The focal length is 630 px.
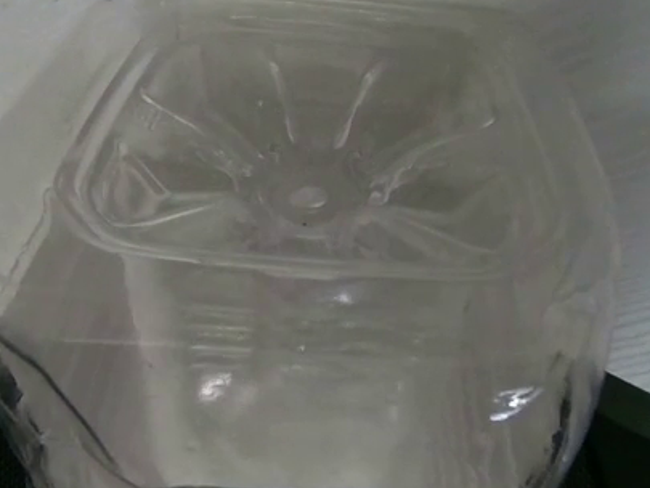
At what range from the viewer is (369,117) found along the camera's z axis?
0.405 ft

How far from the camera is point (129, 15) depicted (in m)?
0.117

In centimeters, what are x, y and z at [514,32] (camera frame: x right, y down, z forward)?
(3.4, -3.8, 11.3)

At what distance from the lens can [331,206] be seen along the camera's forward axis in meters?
0.130

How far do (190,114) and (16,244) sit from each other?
0.197ft

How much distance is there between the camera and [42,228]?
0.143m

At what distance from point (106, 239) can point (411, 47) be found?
0.248ft

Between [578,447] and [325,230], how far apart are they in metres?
0.062

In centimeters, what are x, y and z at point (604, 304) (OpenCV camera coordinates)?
(6.6, 1.4, 14.8)

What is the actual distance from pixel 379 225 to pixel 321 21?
42mm

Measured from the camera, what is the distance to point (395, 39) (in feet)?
0.377

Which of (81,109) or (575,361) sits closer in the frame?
(575,361)

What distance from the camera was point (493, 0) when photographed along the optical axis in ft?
0.359

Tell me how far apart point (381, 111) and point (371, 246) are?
0.092 ft

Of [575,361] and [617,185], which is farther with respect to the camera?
[617,185]

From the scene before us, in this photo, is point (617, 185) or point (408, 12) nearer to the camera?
point (408, 12)

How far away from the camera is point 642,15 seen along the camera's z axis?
0.109 meters

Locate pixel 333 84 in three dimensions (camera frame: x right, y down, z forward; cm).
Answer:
(0.2, -3.1, 12.0)

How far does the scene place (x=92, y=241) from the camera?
0.137m

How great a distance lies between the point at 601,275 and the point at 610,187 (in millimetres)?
22

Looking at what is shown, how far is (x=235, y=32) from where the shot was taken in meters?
0.117
